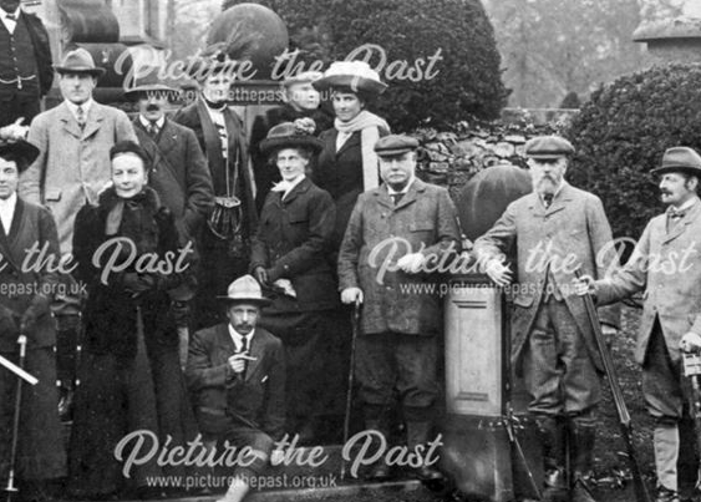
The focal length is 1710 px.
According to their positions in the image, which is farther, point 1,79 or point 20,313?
point 1,79

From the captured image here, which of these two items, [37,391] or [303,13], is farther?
[303,13]

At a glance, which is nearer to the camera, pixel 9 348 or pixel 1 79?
pixel 9 348

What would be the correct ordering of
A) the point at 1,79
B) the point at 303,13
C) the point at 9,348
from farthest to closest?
the point at 303,13
the point at 1,79
the point at 9,348

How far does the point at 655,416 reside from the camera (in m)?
9.40

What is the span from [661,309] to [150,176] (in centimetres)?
296

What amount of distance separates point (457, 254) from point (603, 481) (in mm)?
1657

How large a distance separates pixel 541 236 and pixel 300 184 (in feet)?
4.64

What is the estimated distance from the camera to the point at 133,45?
19.7 m

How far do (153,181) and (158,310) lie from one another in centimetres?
111

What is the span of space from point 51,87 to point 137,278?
13.5 feet

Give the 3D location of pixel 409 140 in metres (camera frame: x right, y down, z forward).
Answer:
(0.33, -0.63, 9.81)

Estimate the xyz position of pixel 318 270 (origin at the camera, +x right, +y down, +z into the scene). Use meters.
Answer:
(-0.19, 0.11, 9.83)

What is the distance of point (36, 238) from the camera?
346 inches

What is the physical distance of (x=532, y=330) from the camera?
946 centimetres

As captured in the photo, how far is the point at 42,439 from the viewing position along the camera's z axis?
8.71 meters

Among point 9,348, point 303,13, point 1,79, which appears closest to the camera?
point 9,348

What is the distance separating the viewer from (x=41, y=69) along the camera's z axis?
1105 cm

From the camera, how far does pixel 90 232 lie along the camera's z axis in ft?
29.4

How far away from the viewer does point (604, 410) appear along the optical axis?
11.7 meters

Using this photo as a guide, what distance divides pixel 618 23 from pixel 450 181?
50.7 ft

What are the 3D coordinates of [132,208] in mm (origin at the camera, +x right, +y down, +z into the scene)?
(-1151, -224, 8987)

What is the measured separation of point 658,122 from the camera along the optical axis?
10830 mm
